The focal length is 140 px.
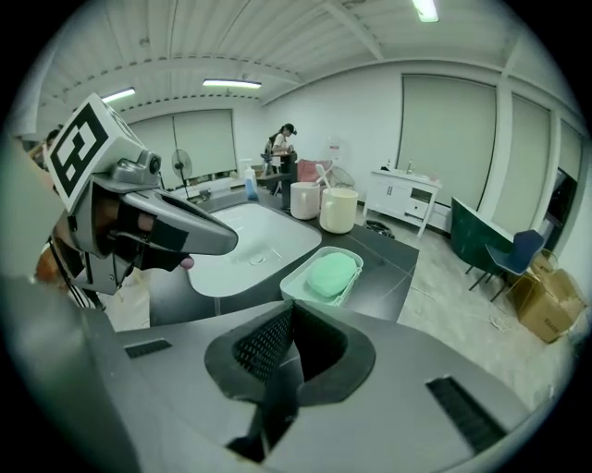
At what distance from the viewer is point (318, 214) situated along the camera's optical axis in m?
0.425

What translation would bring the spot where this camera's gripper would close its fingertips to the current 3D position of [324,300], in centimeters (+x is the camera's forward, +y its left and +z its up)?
(6.7, -4.5, -3.8)

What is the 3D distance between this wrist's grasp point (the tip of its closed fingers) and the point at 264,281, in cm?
11.6

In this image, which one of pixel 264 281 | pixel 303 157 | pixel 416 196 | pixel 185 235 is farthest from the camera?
pixel 303 157

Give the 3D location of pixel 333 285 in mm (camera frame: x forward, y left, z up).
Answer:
(175, -50, -69)

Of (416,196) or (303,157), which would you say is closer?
(416,196)

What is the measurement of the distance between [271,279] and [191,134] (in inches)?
188.44

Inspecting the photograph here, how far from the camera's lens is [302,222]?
398 millimetres

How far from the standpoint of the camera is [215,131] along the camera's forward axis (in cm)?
322.8

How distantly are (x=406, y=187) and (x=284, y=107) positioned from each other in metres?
3.651

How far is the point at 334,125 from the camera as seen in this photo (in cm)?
238.7

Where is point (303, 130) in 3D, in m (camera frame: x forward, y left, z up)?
(2.951, -0.195, 2.487)

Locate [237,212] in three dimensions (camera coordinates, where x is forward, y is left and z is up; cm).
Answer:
(54.9, 24.2, 8.6)

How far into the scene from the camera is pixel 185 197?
3161 millimetres

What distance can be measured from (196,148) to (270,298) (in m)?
4.755

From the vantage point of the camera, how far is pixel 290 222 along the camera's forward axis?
0.415 metres

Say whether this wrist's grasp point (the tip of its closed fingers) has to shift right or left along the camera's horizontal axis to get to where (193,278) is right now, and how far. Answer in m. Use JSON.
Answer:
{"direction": "left", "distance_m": 0.182}

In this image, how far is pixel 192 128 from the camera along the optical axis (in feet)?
9.167

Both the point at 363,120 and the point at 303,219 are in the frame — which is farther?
the point at 363,120

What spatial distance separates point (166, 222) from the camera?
0.088 m

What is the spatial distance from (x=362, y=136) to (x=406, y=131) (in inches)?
31.00

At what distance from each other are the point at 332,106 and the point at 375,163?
1.484 meters

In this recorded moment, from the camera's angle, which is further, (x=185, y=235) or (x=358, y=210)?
(x=358, y=210)

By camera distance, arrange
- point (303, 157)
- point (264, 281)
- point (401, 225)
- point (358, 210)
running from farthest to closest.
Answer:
point (303, 157) > point (358, 210) > point (401, 225) > point (264, 281)

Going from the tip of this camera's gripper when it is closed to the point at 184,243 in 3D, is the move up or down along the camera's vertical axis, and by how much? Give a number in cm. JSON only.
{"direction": "up", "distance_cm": 4.4}

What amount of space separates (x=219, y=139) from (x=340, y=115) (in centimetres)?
341.4

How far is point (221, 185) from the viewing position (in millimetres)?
3738
